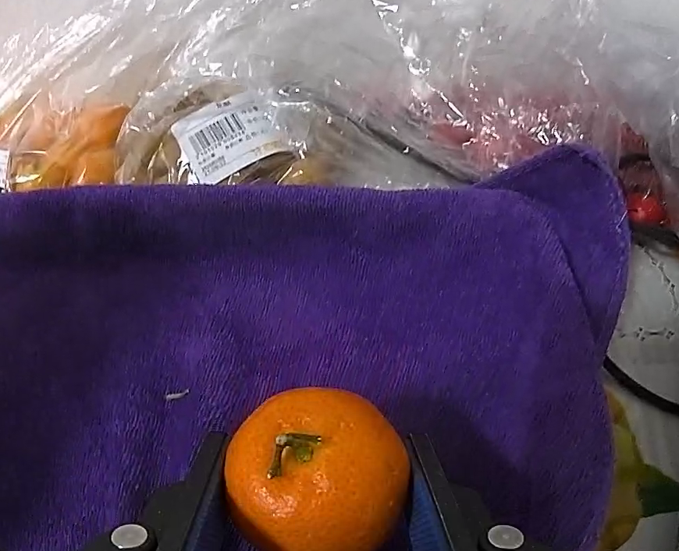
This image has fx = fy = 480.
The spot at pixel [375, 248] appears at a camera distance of 17 cm.
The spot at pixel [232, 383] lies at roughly 15 cm from the camera.
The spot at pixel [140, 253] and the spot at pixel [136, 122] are 8 cm apart.
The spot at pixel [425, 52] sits 19 cm from the camera.
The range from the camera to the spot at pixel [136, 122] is 22 cm.
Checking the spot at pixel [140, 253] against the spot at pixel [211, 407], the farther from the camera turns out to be the spot at pixel [140, 253].
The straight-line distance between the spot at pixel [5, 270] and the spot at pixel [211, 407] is 14 cm.
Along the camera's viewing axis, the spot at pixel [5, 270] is 19 cm out.
